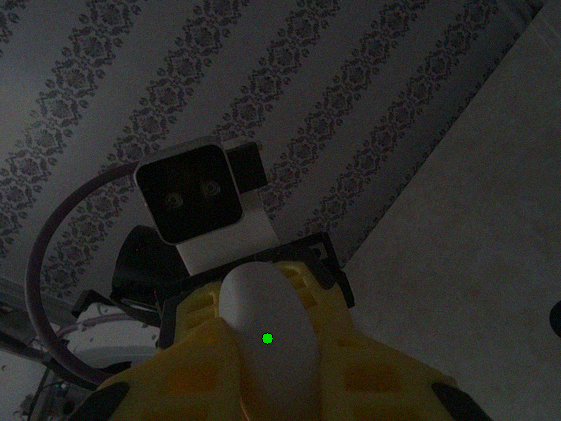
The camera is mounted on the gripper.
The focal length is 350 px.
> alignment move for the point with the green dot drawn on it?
Left 0.4cm, then up 1.4cm.
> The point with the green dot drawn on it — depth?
7.7cm.
